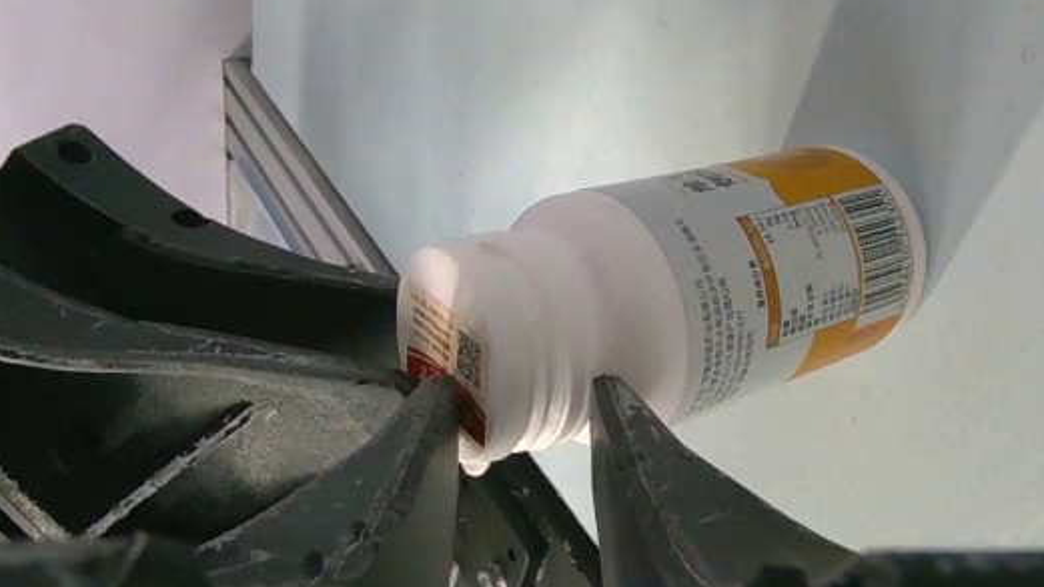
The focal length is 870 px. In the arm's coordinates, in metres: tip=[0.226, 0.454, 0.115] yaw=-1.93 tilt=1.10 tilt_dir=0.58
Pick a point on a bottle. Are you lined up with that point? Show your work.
Bottle: at (708, 279)
Spot straight below the gripper: (878, 296)
Error right in the image ≈ 0.009 m, after correcting for the viewing angle (in raw pixels, the point is left of the landing spot)
Error up in the image ≈ 0.017 m
Image right, in the arm's axes = (cos(yaw), sin(yaw)) = (cos(-1.93), sin(-1.93)) = (-0.352, -0.936)
Image up, in the arm's axes = (-sin(yaw), cos(yaw)) = (0.936, -0.352)
Move = error right × image right + error up × image up = 0.009 × (-0.352, -0.936) + 0.017 × (0.936, -0.352) = (0.013, -0.014) m
New position = tip + move = (0.226, 0.454) + (0.013, -0.014) = (0.239, 0.440) m
Distance to move = √(0.013² + (-0.014)²) = 0.019 m
Lined up (within 0.02 m)? 0.019 < 0.02, so yes
